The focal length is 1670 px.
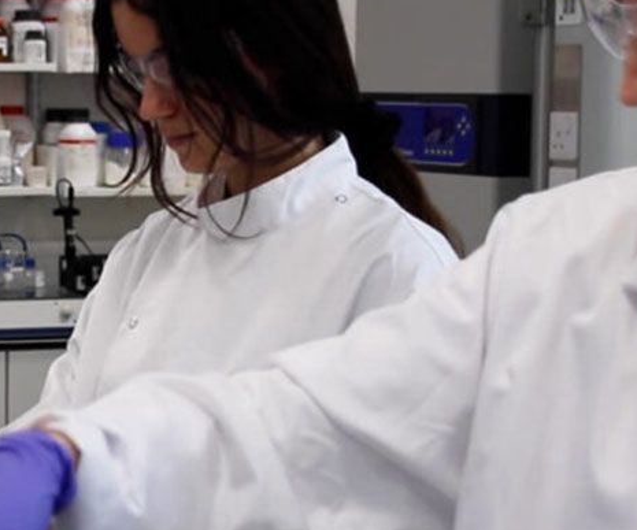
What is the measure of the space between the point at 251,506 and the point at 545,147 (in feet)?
6.59

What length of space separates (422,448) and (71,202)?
3.45 m

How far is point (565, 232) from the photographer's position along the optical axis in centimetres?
136

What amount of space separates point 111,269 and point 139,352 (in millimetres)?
199

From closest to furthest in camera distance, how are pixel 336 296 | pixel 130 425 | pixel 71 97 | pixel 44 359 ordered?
1. pixel 130 425
2. pixel 336 296
3. pixel 44 359
4. pixel 71 97

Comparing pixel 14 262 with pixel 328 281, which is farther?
pixel 14 262

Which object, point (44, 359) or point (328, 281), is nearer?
point (328, 281)

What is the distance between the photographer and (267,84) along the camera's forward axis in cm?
192

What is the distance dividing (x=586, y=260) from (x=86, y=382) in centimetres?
85

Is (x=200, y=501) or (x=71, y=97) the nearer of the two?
(x=200, y=501)

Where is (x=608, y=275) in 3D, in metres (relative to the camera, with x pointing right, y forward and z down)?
(0.23, 1.30, 0.01)

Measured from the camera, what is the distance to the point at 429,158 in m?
3.42

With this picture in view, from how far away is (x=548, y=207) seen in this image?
140 cm

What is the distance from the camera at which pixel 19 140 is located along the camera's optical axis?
4851mm

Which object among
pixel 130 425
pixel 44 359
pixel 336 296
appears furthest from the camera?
pixel 44 359

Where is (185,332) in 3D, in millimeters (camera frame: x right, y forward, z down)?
(-153, 1951, 78)

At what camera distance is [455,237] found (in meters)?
2.26

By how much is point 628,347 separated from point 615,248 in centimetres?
10

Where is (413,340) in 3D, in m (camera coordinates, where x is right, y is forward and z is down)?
(0.08, 1.34, 0.06)

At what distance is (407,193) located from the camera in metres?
2.10

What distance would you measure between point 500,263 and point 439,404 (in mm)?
128

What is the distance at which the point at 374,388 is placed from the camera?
131cm

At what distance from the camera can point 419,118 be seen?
3.45m
